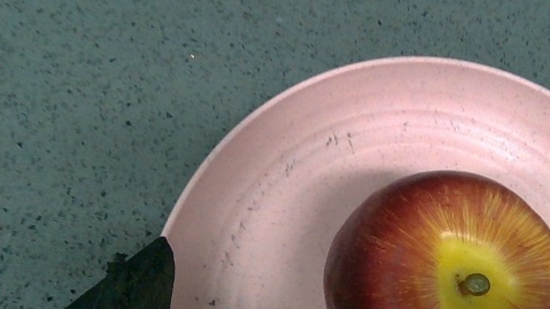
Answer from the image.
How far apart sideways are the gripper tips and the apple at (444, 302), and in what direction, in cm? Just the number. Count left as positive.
-2.4
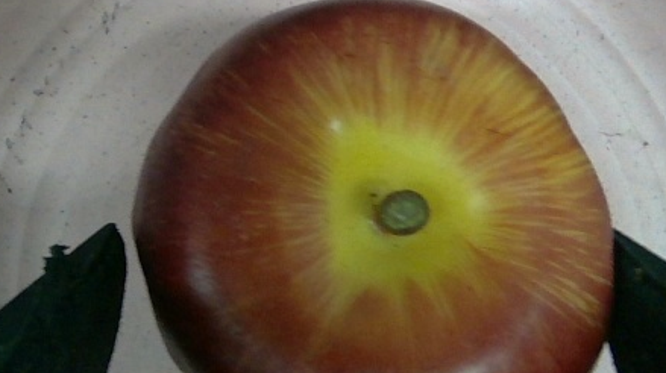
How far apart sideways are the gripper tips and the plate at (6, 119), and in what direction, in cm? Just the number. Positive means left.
7.4
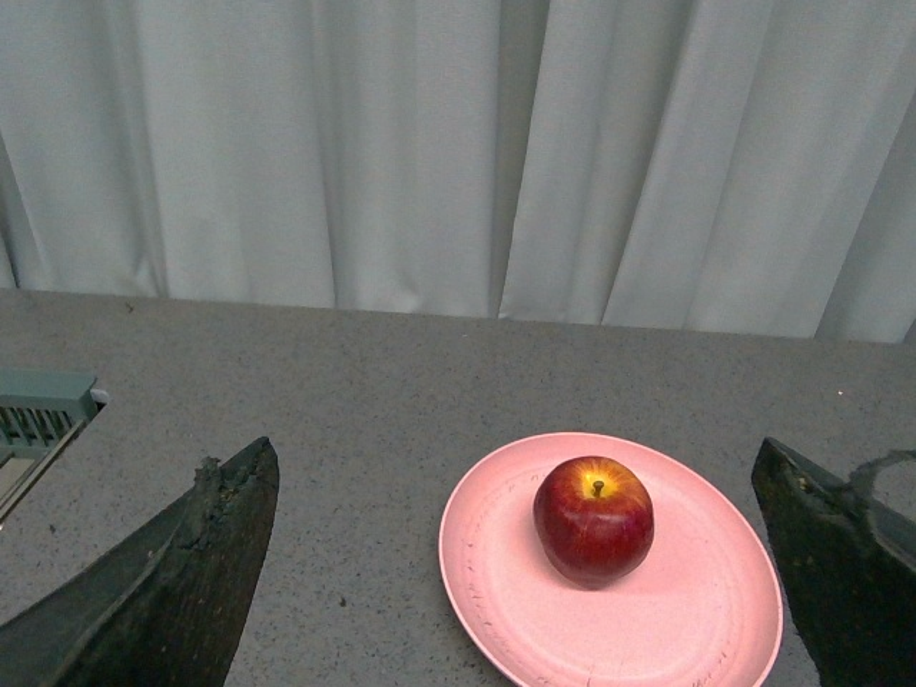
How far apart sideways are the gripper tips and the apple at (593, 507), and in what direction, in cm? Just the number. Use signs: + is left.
-7.5
